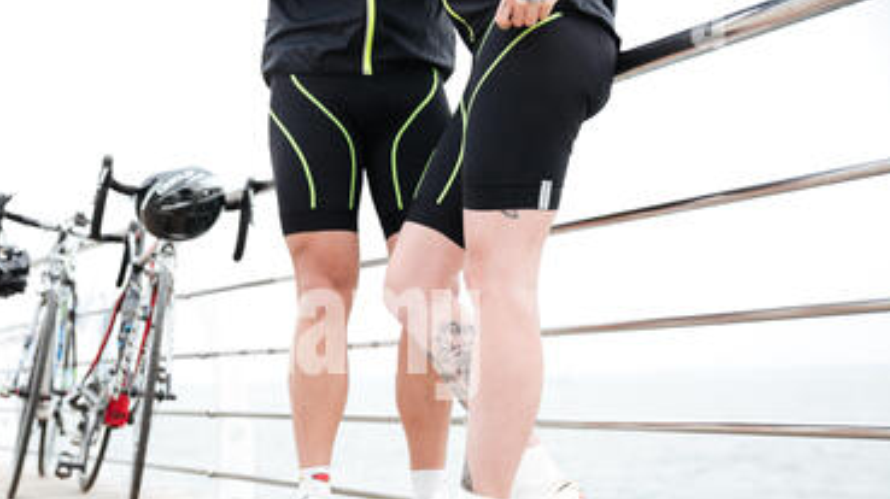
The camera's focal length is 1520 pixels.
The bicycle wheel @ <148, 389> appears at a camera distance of 12.5 feet.
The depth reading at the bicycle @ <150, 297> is 13.2 feet.
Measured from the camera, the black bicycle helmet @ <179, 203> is 12.7 feet away.
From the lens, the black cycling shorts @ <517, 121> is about 8.7 feet away.
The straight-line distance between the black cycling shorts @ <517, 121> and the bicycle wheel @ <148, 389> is 4.9 feet.
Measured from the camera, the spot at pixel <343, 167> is 10.3 feet away.
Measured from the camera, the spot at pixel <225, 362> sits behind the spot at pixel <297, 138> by 5.2 feet.
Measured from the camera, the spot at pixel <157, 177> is 12.8 feet away.
